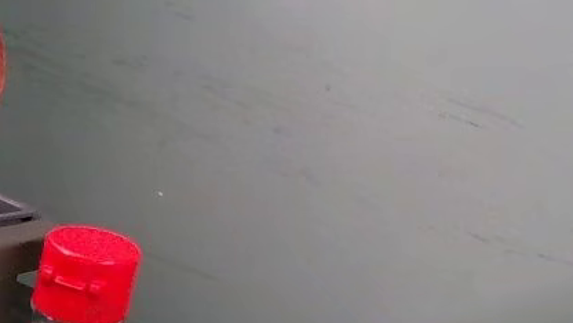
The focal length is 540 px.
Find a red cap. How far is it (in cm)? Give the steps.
Location: (87, 273)
Endpoints: (40, 266), (132, 287)
Apparent size = sqrt((132 - 40)**2 + (287 - 266)**2) = 94 px
Physical size ~ 2.7 cm
Distance = focal length * physical size / apparent size = 540 * 2.7 / 94 = 15.5 cm
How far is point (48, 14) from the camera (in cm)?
72.9
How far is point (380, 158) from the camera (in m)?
0.686
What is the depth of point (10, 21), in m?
0.742
